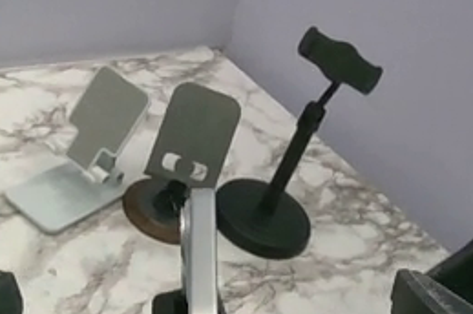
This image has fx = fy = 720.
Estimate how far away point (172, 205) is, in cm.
72.1
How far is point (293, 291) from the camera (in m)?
0.708
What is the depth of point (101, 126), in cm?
66.0
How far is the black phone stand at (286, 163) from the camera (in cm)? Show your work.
True size ≈ 22.7 cm
Edge pixels: (248, 250), (341, 42)
Size in pixels = √((341 - 248)² + (250 - 42)²) = 228 px
Depth = focal length · true size / size in pixels = 720 · 22.7 / 228 = 71.7 cm
